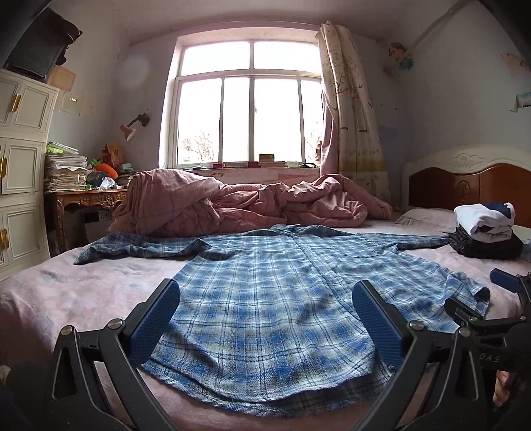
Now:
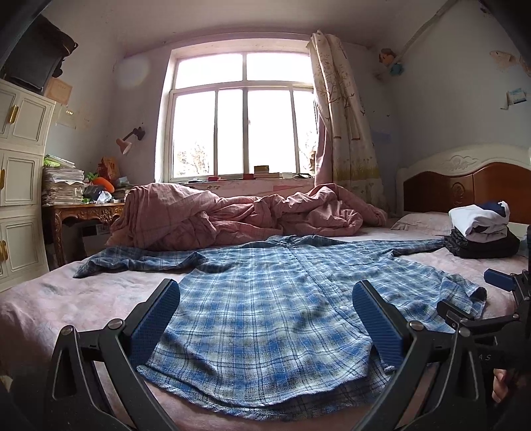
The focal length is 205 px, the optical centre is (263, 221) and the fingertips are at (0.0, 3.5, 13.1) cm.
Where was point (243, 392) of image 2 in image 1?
[245, 386]
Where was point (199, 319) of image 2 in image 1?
[201, 308]
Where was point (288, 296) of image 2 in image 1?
[292, 286]
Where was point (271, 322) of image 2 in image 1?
[274, 312]
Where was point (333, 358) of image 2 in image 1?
[338, 353]
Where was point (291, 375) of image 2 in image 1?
[294, 369]
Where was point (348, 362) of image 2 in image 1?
[353, 357]
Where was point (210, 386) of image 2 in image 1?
[210, 378]
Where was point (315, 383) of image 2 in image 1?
[319, 379]
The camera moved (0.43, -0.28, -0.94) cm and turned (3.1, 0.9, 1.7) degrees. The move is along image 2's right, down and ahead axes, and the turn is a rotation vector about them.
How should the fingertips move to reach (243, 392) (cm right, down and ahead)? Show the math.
Same point in image 1: (245, 386)
Lens distortion: too large to triangulate
Depth by eye ≈ 14.2 cm
Right of the camera ≈ -1.9 cm
Down from the camera ≈ 16.3 cm
Offset = (right, down, depth) − fingertips = (-1.9, 16.3, 14.2) − (0.0, 3.5, 13.1) = (-1.9, 12.8, 1.1) cm
Between the fingers? no
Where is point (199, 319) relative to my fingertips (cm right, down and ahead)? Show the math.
Same point in image 1: (201, 308)
Lens distortion: too large to triangulate
Depth by eye ≈ 26.7 cm
Right of the camera ≈ -9.5 cm
Down from the camera ≈ 14.6 cm
Offset = (right, down, depth) − fingertips = (-9.5, 14.6, 26.7) − (0.0, 3.5, 13.1) = (-9.5, 11.1, 13.6) cm
Between the fingers? no
